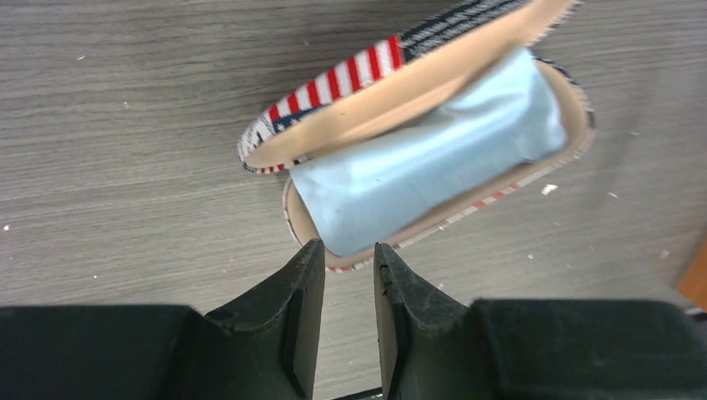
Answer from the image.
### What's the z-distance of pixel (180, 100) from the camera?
Approx. 163 millimetres

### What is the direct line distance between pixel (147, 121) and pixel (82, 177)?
Approx. 43 millimetres

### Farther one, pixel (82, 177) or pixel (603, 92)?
Pixel (603, 92)

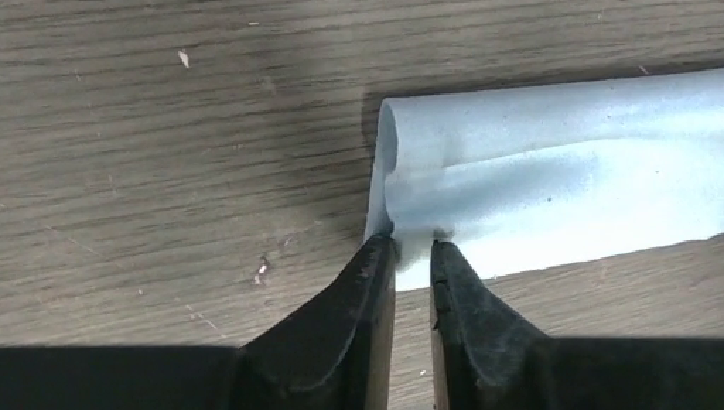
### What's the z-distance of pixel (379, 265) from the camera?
Approx. 124 millimetres

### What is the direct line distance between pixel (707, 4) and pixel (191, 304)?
Approx. 136 millimetres

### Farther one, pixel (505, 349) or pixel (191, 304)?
Pixel (191, 304)

